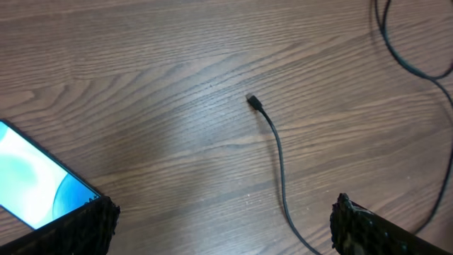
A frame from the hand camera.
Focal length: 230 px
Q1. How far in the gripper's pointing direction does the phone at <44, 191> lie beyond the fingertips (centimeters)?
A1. About 13.8 centimeters.

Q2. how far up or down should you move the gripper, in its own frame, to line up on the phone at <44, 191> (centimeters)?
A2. Down 11.5 centimeters.

